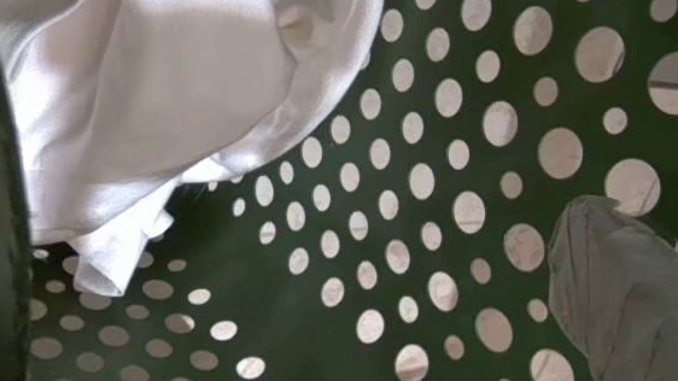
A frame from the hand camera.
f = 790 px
Which of the surface at <361, 182> or the surface at <510, 6> is the shorter distance from the camera?
1. the surface at <510, 6>
2. the surface at <361, 182>
1.
From the camera's point of view, is the surface at <453, 176> or the surface at <635, 162> farther away?
1. the surface at <453, 176>
2. the surface at <635, 162>
1.
Tell me the distance from the viewpoint to the surface at <548, 10>.
1. 17.0 centimetres
2. 27.2 centimetres
3. 43.5 centimetres
2.
